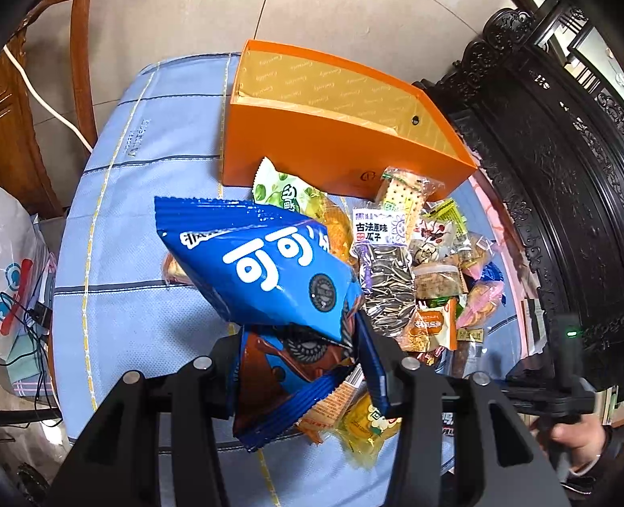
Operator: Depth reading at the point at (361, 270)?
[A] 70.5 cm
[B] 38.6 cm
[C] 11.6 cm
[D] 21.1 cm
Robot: D
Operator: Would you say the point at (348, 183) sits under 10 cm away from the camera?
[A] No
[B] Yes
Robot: A
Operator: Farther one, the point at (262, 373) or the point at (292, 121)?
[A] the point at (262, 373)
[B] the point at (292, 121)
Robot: B
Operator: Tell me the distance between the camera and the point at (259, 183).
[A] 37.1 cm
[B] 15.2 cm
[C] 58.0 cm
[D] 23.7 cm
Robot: D
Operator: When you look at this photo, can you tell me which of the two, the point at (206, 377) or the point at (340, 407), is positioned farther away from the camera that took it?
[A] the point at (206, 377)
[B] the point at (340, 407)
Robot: B
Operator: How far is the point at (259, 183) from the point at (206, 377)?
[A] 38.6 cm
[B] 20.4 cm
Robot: B
